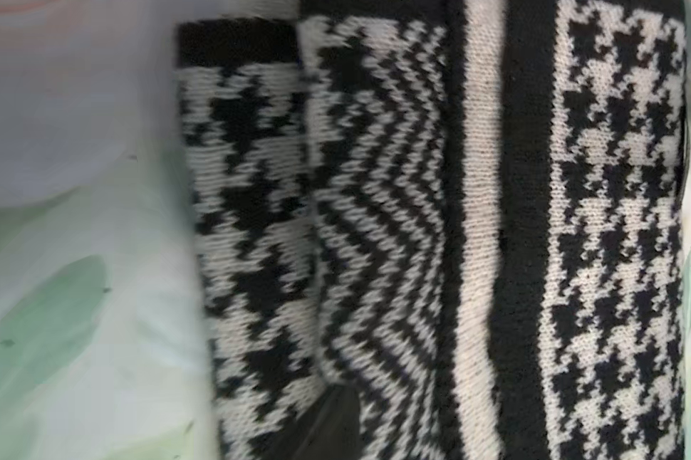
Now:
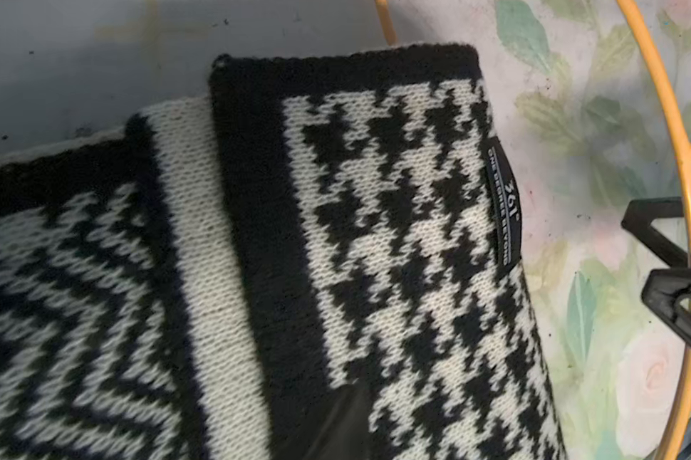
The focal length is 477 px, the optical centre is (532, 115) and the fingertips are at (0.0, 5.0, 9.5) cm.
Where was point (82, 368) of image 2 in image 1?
[402, 156]
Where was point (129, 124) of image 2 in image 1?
out of view
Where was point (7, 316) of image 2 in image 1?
[370, 94]
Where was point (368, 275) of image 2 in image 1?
[588, 164]
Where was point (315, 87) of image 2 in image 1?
out of view
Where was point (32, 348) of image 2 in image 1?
[379, 125]
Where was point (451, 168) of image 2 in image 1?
[662, 96]
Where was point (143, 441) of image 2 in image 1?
[429, 239]
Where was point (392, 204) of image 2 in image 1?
[615, 109]
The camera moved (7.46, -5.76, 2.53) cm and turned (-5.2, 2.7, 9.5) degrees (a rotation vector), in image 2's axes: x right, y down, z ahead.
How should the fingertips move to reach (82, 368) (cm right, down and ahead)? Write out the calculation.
In image 1: (402, 156)
Lens distortion: small
Without the rotation = (402, 156) rotated by (5.2, -2.7, -9.5) degrees = (384, 136)
Parallax in x = 384 − 82 = 302 px
Pixels from centre = 384 − 532 = -148 px
Depth = (focal length × move right − pixels from centre × move ahead) ÷ parallax = (477 × 7.46 − (-148) × 2.53) ÷ 302 = (3558.42 − (-374.44)) ÷ 302 = 3932.86 ÷ 302 = 13.0 cm
Right of the camera ≈ -12.3 cm
Down from the camera ≈ 6.4 cm
From the fingertips = (right, down, depth) − fingertips = (-12.3, 6.4, 13.0) − (0.0, 5.0, 9.5) = (-12.3, 1.4, 3.5) cm
Would the fingertips close on that exact spot? no
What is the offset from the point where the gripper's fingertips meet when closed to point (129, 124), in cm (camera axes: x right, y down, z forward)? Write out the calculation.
In image 1: out of view, so can't triangulate
Depth by eye ≈ 14.6 cm
Right of the camera = (x − centre x) × depth ÷ focal length = (129 − 532) × 14.6 ÷ 477 = -12.3 cm
Down from the camera = (y − centre y) × depth ÷ focal length = (124 − 115) × 14.6 ÷ 477 = 0.3 cm
From the fingertips = (right, down, depth) − fingertips = (-12.3, 0.3, 14.6) − (0.0, 5.0, 9.5) = (-12.3, -4.7, 5.1) cm
Would the fingertips close on that exact spot? no
